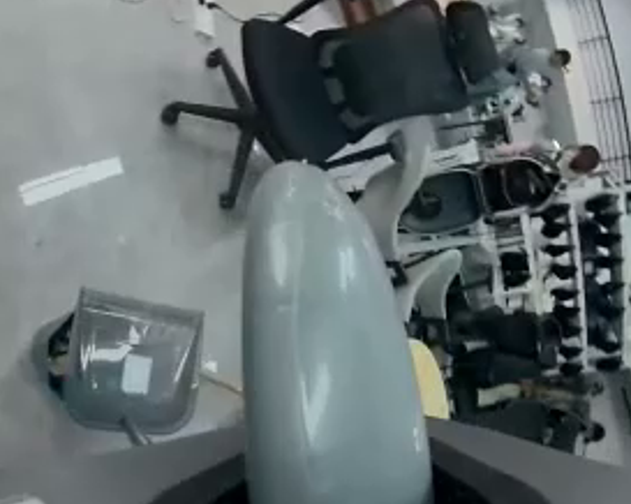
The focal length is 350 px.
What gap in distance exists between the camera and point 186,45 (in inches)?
49.91

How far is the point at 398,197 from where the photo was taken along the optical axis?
42.58 inches

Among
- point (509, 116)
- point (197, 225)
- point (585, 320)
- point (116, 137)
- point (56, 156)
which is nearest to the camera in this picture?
point (56, 156)

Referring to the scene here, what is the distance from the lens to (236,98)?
52.23 inches

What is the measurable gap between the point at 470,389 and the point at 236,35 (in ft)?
9.053

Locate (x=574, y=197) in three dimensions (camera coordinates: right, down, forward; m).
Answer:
(2.053, -0.434, 2.308)

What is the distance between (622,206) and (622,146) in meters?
6.059

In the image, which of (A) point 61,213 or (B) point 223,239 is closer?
(A) point 61,213

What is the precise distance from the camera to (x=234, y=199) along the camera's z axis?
131.5 cm

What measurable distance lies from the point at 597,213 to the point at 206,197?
2.809m

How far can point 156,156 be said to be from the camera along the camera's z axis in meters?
1.138

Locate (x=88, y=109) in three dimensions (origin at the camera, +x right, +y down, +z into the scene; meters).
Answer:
(-0.702, -0.424, 0.951)

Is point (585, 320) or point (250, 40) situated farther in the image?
point (585, 320)

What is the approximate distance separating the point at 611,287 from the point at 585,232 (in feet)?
1.865

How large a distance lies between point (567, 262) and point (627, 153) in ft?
20.259

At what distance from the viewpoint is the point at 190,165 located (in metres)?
1.251

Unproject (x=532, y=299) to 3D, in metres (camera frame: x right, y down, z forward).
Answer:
(2.032, 0.463, 2.885)

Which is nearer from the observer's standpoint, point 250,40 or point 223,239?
point 250,40

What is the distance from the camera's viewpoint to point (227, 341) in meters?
1.276

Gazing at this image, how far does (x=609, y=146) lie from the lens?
19.567 feet

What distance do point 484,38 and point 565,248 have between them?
2129 millimetres

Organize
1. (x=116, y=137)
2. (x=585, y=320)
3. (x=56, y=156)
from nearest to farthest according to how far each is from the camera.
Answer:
(x=56, y=156), (x=116, y=137), (x=585, y=320)

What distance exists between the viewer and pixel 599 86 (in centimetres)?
558.1
